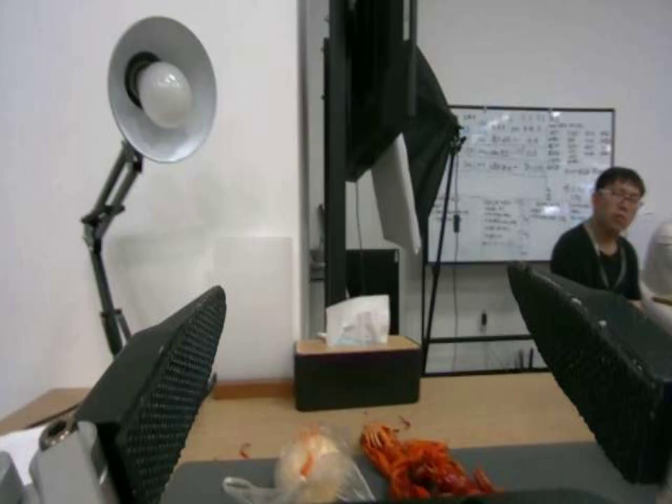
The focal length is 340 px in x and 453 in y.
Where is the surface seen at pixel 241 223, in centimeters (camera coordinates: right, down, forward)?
(-18.8, -4.9, 68.3)

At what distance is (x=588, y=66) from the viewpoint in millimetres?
2613

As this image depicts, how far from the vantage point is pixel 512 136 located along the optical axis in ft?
8.490

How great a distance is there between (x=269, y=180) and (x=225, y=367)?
289 mm

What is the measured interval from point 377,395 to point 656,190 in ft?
10.541

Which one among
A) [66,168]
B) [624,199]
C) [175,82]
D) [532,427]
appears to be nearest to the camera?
[175,82]

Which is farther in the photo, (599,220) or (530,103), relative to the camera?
(530,103)

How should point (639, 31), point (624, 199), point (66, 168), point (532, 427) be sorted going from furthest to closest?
point (639, 31)
point (624, 199)
point (66, 168)
point (532, 427)

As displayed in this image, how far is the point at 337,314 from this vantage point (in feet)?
2.183

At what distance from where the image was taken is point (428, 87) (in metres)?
1.314

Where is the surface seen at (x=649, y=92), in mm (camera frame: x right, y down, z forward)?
(2433, -959, 2606)

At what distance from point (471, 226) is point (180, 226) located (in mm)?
2337

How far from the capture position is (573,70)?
8.586 feet

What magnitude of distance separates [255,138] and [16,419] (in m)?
0.556

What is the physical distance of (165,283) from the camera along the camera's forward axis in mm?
684

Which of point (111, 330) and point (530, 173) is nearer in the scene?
point (111, 330)

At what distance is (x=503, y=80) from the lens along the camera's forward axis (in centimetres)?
263.0

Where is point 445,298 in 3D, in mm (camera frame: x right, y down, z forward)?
(911, 261, 2816)

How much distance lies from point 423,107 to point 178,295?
3.303ft

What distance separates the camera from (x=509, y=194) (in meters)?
2.592

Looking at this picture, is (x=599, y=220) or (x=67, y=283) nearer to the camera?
(x=67, y=283)

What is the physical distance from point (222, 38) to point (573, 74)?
9.671ft

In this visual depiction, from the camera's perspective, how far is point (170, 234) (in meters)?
0.680
